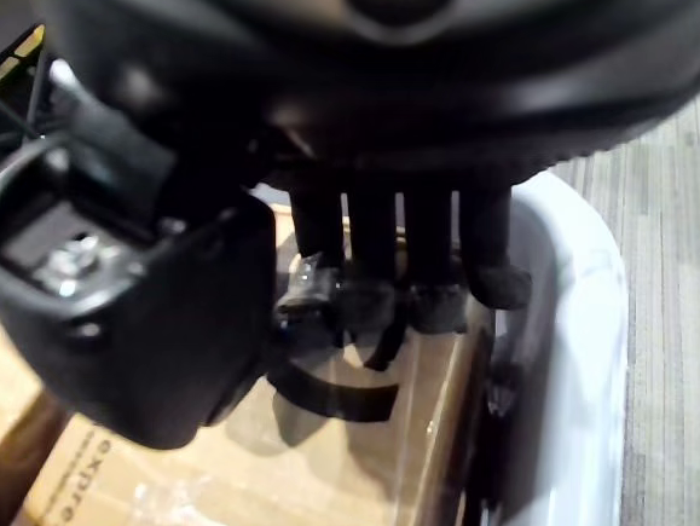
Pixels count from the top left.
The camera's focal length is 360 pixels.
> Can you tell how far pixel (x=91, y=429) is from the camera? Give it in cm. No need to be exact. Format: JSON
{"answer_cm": 14}
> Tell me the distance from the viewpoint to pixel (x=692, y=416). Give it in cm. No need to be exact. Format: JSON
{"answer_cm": 55}
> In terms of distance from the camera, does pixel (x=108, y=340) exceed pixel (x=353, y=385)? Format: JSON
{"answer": false}
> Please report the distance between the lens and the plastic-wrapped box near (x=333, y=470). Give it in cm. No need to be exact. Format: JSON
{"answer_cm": 12}
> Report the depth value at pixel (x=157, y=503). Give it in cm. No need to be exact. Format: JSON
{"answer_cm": 13}
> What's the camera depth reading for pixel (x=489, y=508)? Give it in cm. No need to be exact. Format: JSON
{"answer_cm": 14}
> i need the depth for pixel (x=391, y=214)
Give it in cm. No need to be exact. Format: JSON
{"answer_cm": 10}
